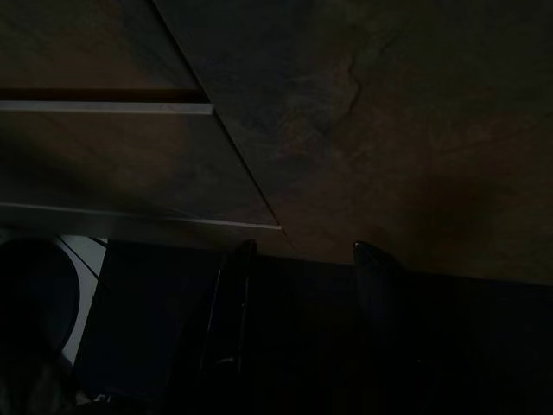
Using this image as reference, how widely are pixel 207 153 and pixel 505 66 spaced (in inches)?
6.59

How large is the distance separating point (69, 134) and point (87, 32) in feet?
0.376

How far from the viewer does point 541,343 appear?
594mm

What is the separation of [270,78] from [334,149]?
69mm

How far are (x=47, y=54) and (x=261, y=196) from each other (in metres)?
0.190

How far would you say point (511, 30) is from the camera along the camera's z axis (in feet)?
0.354

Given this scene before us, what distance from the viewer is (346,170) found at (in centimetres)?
22.7

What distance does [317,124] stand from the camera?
176mm

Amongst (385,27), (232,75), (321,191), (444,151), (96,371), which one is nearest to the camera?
(385,27)

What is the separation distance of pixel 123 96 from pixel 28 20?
0.163 ft

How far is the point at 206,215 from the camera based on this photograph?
1.370 ft

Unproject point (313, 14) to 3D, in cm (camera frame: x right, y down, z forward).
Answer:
(1.2, -6.0, 11.1)

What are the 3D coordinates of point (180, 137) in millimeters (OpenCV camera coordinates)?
(-57, -40, 211)

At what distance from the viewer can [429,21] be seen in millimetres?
108

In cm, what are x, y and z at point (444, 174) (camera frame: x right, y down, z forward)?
(10.5, -1.8, 21.5)

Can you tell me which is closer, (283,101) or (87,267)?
(283,101)

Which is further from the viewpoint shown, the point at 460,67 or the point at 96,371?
the point at 96,371

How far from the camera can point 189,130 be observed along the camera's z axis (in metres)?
0.201

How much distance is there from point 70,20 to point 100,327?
2.530 ft

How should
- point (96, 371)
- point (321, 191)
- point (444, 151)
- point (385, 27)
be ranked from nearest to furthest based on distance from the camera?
point (385, 27) < point (444, 151) < point (321, 191) < point (96, 371)

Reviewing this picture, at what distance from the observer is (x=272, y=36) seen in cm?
12.2

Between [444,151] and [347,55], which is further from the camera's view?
[444,151]

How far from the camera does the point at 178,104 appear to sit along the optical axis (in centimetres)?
17.7
